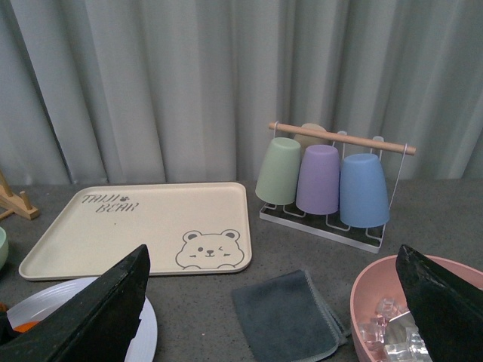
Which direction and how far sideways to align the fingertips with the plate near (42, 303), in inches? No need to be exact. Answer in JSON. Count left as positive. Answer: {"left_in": 11}
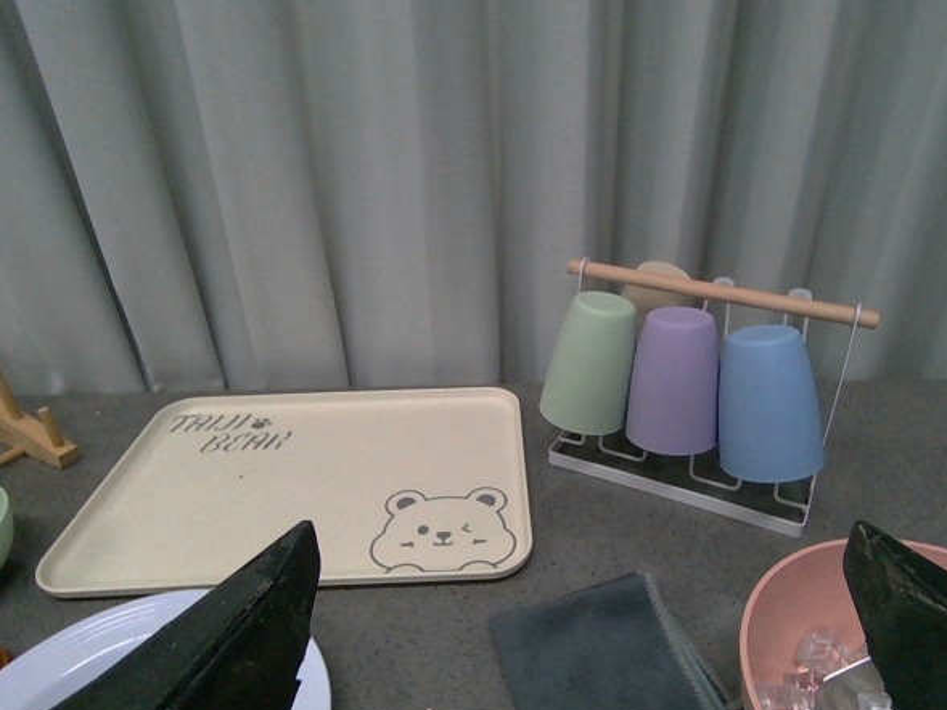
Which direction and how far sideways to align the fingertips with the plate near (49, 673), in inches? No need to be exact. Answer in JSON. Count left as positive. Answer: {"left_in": 12}
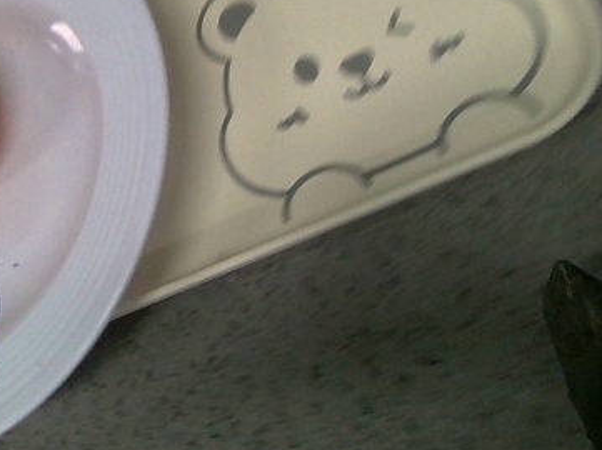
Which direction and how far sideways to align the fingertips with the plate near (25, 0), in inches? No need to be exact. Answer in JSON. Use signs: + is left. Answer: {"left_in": 3}
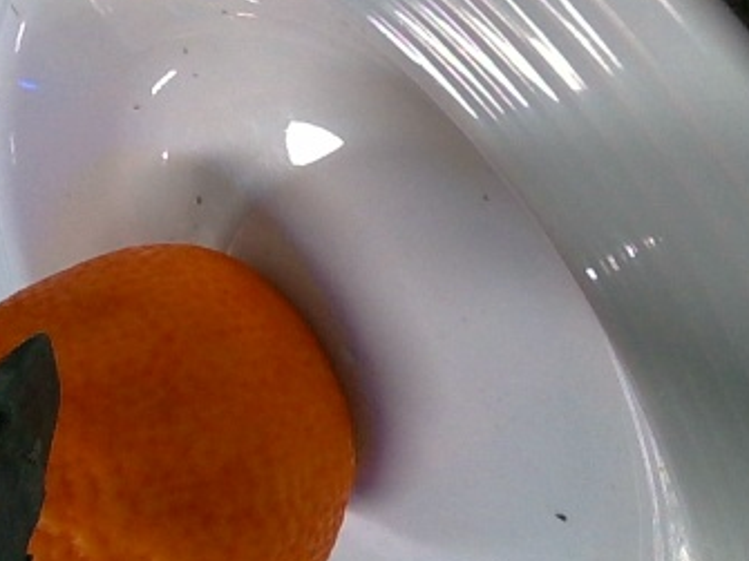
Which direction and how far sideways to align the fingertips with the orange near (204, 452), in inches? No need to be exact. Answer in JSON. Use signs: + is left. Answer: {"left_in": 1}
